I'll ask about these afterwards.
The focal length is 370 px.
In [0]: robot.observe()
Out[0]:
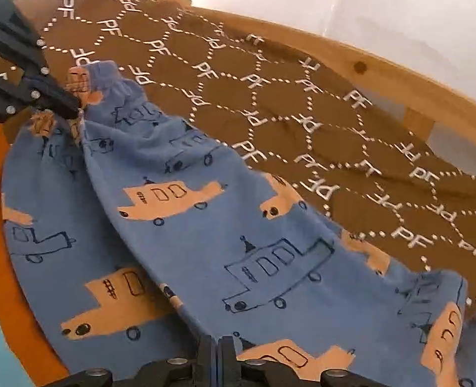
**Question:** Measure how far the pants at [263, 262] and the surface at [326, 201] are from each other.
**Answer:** around 13.0 centimeters

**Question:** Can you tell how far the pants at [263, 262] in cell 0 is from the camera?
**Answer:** around 24.3 centimeters

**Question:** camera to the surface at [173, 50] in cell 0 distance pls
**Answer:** around 50.3 centimeters

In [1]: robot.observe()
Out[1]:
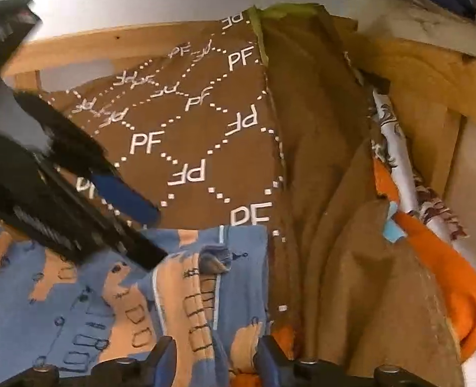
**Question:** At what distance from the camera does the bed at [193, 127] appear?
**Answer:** around 37.6 centimeters

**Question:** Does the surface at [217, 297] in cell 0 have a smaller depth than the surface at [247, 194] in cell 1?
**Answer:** yep

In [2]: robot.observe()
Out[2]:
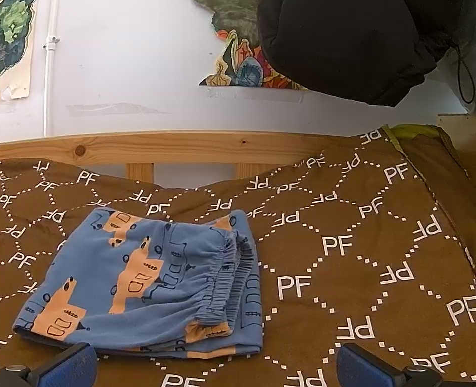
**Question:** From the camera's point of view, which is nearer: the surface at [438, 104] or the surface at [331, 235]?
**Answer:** the surface at [331, 235]

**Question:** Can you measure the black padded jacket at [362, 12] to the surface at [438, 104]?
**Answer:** around 42.3 centimeters

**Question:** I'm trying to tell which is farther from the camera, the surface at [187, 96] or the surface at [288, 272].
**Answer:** the surface at [187, 96]

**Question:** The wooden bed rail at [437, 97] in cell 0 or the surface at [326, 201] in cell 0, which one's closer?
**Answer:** the surface at [326, 201] in cell 0

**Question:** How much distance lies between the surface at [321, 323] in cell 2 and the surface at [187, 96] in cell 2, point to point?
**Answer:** around 52.7 centimeters

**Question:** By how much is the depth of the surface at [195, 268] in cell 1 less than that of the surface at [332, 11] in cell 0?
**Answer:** 40.2 centimeters

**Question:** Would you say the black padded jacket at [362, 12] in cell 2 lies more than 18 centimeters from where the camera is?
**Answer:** yep

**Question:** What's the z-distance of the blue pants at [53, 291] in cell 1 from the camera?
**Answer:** around 25.2 centimeters

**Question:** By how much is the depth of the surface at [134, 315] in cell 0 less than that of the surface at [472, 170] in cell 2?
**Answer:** 33.4 centimeters

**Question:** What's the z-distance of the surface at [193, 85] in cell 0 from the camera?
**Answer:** around 48.5 centimeters

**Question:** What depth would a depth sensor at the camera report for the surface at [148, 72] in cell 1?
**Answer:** around 53.9 centimeters

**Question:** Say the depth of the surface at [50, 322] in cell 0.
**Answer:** around 17.2 centimeters

